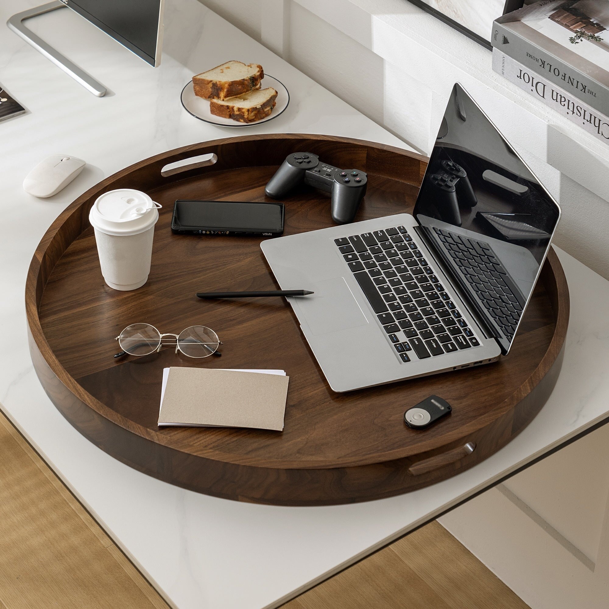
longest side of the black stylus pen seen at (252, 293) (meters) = 0.15
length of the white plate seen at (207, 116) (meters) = 0.17
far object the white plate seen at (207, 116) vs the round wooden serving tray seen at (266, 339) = white plate
